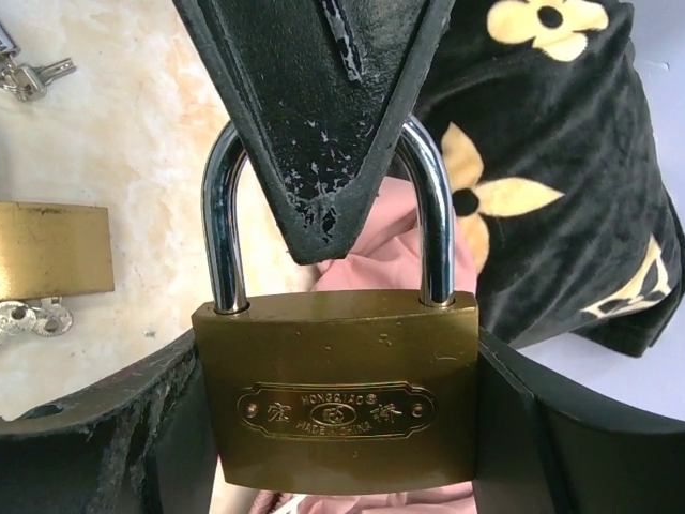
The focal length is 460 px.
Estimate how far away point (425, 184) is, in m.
0.100
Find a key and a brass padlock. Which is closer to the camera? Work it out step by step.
Key: at (13, 318), depth ~ 23.7 cm
Brass padlock: at (340, 366), depth ~ 10.5 cm
Compare the depths: 10.5 < 23.7
Closer to the camera: brass padlock
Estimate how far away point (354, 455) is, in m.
0.111
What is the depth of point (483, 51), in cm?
43.9
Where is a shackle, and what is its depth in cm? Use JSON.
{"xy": [416, 149], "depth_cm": 9.6}
